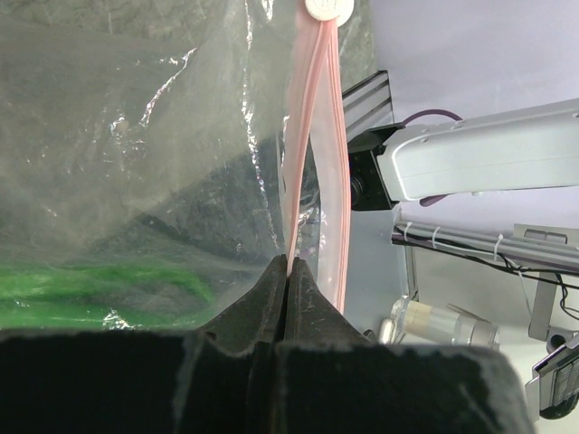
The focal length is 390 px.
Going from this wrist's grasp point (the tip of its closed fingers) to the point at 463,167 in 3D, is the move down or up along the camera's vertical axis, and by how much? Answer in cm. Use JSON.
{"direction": "up", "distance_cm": 5.8}

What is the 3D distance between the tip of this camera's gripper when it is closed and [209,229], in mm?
255

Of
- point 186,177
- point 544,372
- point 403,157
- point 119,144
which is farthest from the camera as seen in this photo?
point 544,372

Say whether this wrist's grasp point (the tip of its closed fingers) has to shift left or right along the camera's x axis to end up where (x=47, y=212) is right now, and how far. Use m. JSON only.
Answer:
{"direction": "left", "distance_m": 0.171}

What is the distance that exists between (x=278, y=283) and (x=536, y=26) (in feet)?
1.770

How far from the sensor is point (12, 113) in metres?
0.257

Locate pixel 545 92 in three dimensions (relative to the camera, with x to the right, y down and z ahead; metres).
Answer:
(0.341, -0.166, 0.501)

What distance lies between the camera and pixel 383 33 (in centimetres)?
59.1

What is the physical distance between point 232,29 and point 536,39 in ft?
1.256

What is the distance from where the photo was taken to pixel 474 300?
91.8 centimetres

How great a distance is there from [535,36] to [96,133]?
0.515 m

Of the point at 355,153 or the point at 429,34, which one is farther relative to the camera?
the point at 429,34

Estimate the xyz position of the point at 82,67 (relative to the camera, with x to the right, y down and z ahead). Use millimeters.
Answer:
(-147, -107, 284)

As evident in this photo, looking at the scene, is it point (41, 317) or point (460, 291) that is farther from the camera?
point (460, 291)

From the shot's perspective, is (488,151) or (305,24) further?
(488,151)

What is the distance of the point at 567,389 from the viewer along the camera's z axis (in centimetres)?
58.6

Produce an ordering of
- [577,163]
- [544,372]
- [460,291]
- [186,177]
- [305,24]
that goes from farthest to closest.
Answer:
[460,291]
[544,372]
[186,177]
[577,163]
[305,24]

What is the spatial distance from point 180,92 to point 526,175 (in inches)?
11.41

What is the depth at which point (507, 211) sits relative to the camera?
64.3 centimetres

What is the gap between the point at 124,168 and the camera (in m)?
0.319

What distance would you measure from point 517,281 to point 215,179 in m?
0.692

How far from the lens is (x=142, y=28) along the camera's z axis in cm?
31.3

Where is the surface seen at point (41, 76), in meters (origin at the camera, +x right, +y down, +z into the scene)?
(-0.164, -0.093, 0.266)

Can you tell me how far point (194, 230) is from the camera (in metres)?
0.379

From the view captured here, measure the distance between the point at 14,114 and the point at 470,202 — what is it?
25.64 inches

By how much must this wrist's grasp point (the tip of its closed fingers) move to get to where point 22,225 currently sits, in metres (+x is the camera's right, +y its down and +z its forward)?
(-0.181, -0.013, 0.120)

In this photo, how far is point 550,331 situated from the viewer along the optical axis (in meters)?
0.661
